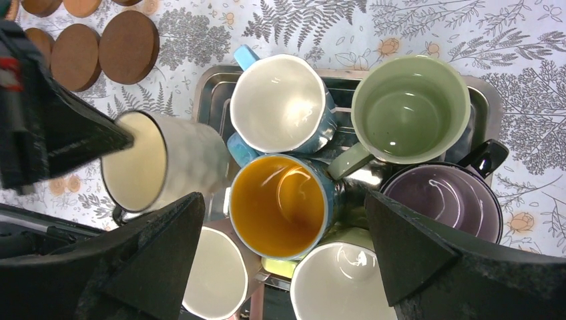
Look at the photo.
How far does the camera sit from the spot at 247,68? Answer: The spot at 247,68 sits about 24.5 cm away.
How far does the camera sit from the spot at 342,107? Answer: The spot at 342,107 sits about 33.1 cm away.
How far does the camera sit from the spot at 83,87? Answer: The spot at 83,87 sits about 45.7 cm away.
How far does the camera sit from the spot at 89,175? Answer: The spot at 89,175 sits about 45.9 cm away.
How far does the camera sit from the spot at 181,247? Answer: The spot at 181,247 sits about 11.8 cm away.
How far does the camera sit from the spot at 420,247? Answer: The spot at 420,247 sits about 9.0 cm away.
